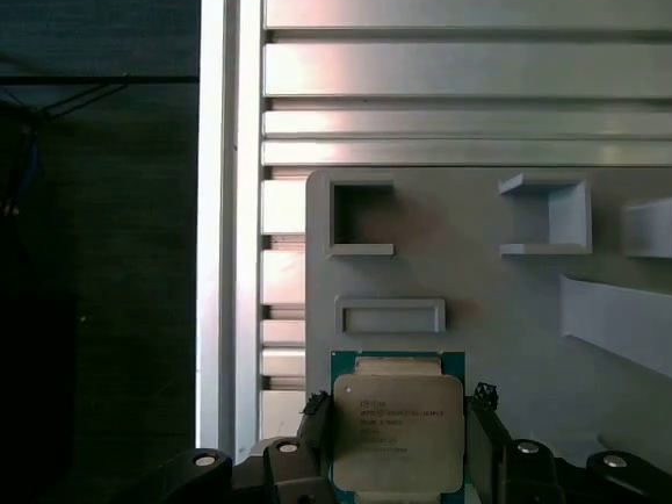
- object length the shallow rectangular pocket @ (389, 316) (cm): 5.6
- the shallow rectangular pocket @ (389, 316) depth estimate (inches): 9.6
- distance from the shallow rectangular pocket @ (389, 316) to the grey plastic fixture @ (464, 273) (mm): 48
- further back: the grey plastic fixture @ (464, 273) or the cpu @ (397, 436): grey plastic fixture
